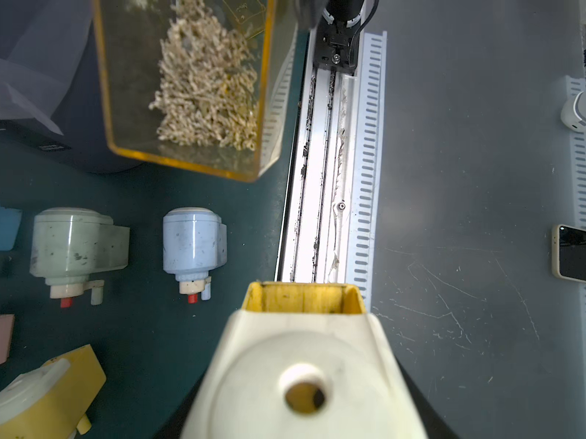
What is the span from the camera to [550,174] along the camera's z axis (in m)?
0.385

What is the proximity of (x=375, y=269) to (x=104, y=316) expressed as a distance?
14.01 inches

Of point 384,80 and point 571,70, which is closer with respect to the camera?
point 384,80

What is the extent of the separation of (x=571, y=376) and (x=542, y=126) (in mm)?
365

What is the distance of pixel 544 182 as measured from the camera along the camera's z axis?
38.2 centimetres

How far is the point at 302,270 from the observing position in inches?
13.54

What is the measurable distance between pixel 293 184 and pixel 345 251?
117 millimetres

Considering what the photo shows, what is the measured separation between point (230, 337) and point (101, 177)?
37.1 centimetres

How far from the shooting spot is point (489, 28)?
1.349 ft

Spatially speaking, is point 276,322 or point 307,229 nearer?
point 276,322

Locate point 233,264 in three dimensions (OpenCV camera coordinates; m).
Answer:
(-0.080, 0.057, 0.338)

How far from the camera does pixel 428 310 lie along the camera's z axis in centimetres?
34.5

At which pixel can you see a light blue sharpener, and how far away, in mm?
[193, 243], 254 mm

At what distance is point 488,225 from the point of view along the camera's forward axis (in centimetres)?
36.7

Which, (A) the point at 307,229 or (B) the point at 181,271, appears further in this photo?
(A) the point at 307,229

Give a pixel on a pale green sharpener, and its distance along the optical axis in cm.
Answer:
(75, 246), 25.0 cm

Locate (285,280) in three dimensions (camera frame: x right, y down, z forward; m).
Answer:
(-0.010, 0.078, 0.342)

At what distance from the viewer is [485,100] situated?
392 mm

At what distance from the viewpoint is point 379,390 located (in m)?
0.057
